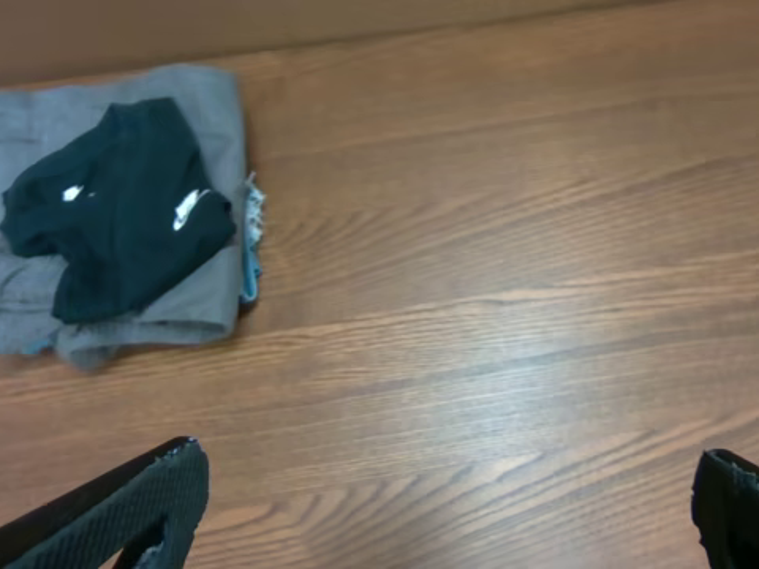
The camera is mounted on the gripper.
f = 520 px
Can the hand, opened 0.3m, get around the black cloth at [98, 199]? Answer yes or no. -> yes
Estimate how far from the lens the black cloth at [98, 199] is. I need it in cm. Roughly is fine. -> 46cm
